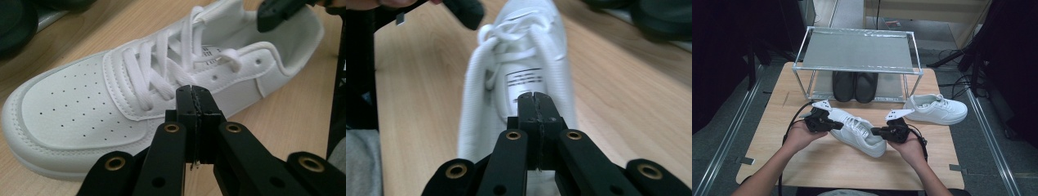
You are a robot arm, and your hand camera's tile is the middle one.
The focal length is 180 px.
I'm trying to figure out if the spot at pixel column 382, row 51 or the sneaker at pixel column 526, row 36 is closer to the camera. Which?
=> the sneaker at pixel column 526, row 36
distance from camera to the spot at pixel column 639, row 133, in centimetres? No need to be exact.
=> 16 centimetres
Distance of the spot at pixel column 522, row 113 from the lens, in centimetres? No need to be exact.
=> 9 centimetres
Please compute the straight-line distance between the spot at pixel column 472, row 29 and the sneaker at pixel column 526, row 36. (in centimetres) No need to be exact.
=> 6 centimetres
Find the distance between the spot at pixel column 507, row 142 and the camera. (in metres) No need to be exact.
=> 0.07 metres
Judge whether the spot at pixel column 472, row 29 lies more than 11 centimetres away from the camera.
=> yes
